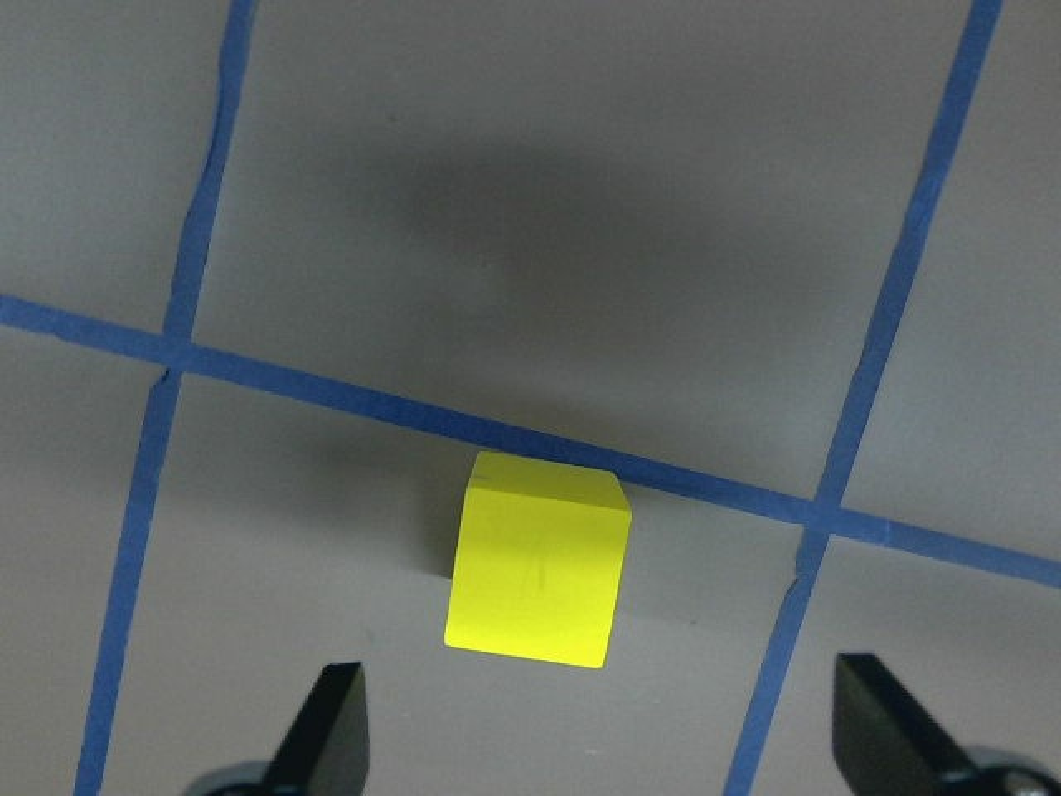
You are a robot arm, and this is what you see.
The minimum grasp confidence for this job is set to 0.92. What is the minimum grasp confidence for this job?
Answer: 0.92
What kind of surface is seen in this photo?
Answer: It is a plain grey surface divided up by strips of blue tape.
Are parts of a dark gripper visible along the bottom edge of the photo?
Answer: Yes, they are.
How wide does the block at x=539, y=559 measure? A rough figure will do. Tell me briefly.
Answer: I'd say 46 mm.
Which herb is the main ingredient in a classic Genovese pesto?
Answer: Basil
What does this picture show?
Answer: A bright yellow block sits on a grey surface marked with crossing lines of blue tape, with two dark gripper fingers at the bottom edge.
